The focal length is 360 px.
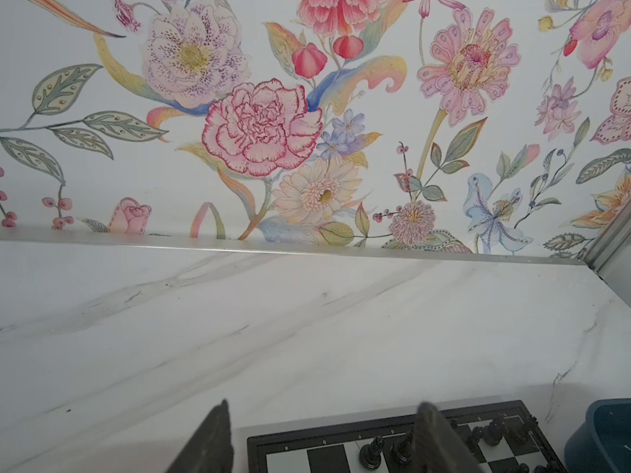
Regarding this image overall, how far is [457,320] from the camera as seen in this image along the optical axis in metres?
0.535

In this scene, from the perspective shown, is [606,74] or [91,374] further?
[606,74]

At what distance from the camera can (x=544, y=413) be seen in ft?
1.479

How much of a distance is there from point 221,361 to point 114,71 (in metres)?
0.327

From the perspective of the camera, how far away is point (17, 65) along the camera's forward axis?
0.390 meters

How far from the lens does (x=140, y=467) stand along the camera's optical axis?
31.4cm

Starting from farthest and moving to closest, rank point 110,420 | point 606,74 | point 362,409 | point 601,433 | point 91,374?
point 606,74, point 601,433, point 362,409, point 91,374, point 110,420

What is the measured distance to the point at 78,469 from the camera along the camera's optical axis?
30.4 centimetres

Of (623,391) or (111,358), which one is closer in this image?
(111,358)

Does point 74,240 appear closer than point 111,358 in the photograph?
No

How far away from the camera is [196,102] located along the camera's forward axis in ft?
1.485

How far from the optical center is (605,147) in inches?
25.06

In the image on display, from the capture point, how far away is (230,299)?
464 mm

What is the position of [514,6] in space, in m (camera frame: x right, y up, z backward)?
(0.264, 0.285, -0.465)

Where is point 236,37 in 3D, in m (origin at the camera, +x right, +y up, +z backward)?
(-0.092, 0.218, -0.419)

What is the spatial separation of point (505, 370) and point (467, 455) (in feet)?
1.585

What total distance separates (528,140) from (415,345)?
1.255 ft

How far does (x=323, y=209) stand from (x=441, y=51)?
0.890 feet

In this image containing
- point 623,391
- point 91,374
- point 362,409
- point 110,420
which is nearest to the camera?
point 110,420

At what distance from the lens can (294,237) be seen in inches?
23.89

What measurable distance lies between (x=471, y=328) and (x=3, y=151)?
641 millimetres

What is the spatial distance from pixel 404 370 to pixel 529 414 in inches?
5.66

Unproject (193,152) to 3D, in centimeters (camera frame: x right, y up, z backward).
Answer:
(-16.2, 10.7, -48.9)
